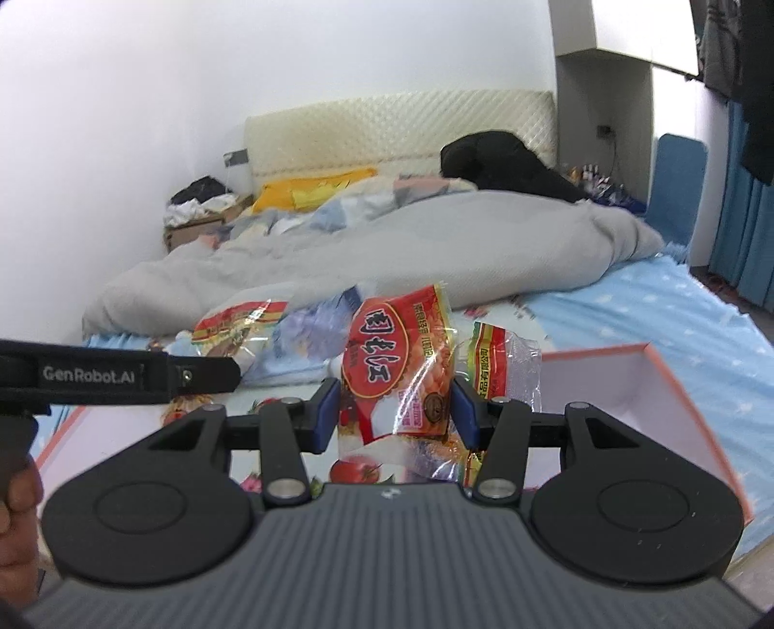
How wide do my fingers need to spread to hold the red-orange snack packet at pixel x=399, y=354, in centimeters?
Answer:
4.5 cm
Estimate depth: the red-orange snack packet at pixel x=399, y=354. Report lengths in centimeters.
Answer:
14.2 cm
